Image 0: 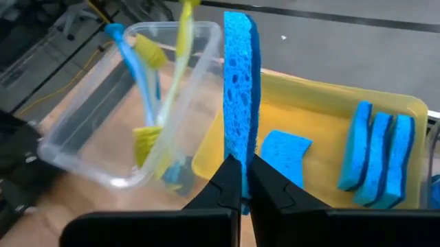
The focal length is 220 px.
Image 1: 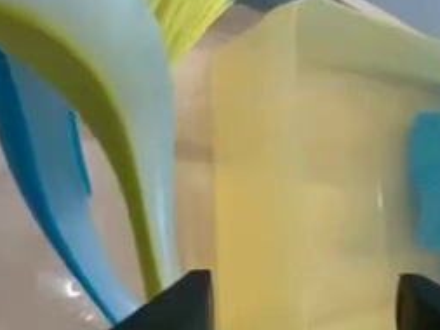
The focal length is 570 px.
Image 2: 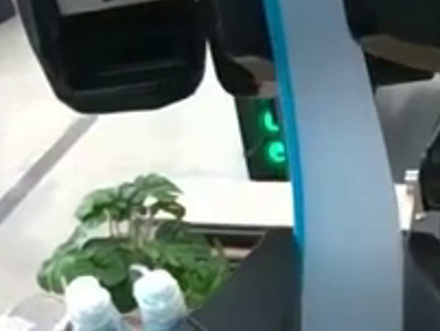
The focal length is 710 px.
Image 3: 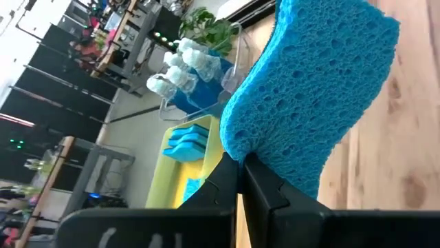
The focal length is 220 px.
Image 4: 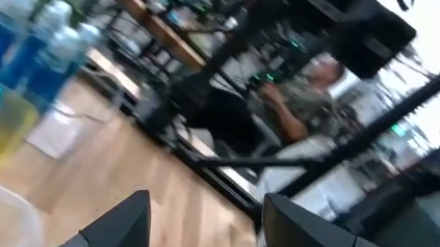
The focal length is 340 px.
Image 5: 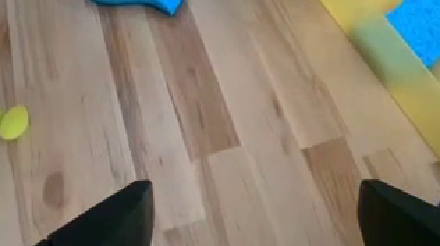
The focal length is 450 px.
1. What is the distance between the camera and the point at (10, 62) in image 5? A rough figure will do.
Approximately 421 mm.
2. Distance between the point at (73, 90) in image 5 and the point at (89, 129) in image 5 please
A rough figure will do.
Approximately 45 mm.
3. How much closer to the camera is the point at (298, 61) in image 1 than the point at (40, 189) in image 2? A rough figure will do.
2490 mm.
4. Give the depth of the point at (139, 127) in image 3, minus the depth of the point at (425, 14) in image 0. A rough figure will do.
2011 mm.
